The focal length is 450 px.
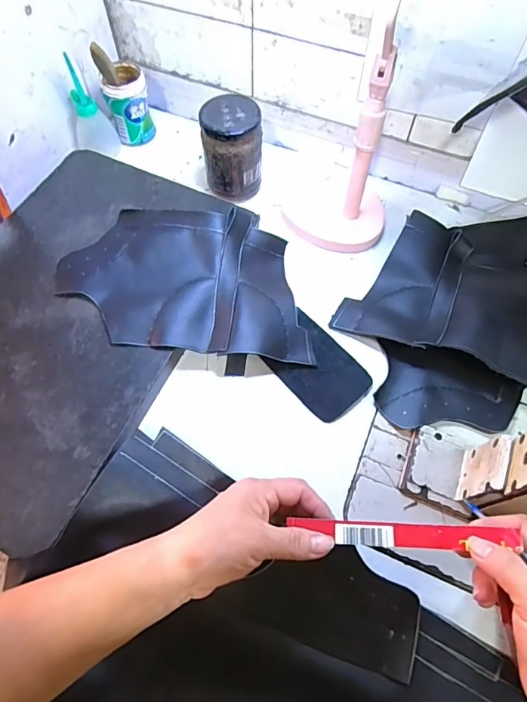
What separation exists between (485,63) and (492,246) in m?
0.18

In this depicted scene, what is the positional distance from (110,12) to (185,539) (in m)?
0.61

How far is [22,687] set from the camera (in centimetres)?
25.5

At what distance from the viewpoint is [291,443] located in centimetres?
55.7

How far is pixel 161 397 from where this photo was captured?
0.52 metres

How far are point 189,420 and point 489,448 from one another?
320 mm

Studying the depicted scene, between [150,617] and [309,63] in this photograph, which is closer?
[150,617]

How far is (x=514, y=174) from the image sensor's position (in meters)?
0.51

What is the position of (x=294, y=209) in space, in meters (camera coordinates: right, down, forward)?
(0.037, -0.170, 0.542)

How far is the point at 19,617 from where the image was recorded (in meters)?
0.27

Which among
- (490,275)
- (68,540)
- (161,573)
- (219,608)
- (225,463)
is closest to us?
(161,573)

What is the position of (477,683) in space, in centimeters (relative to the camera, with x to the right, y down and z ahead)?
(16.0, 24.8, 33.6)

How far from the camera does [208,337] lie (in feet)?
1.43

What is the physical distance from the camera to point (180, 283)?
461 millimetres

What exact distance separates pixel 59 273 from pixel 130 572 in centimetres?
31.3

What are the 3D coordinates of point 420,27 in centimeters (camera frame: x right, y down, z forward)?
(15.1, -31.1, 43.2)

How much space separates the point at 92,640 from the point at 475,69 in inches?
22.94

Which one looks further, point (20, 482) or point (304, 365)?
point (304, 365)

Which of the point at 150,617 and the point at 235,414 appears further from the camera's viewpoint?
the point at 235,414

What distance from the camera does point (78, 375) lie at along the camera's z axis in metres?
0.42

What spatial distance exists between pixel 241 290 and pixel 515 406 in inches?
11.32

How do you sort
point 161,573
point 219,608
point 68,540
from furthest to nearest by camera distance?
point 219,608
point 68,540
point 161,573

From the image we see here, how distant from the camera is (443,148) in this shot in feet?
1.72
